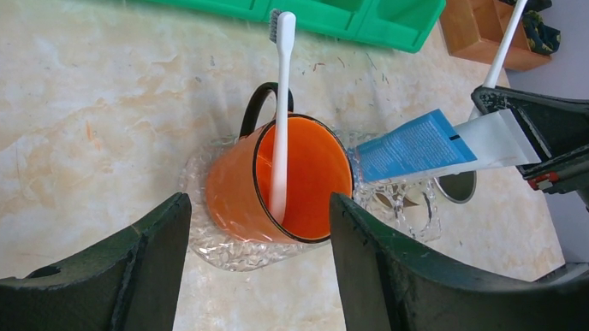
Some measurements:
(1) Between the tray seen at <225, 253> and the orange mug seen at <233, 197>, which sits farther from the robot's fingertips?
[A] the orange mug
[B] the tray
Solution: [B]
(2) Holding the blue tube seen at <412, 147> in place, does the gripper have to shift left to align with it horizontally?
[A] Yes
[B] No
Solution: [B]
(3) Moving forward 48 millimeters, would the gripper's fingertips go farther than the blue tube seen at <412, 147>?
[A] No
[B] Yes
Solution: [A]
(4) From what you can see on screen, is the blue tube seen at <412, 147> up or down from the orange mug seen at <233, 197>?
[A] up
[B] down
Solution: [A]
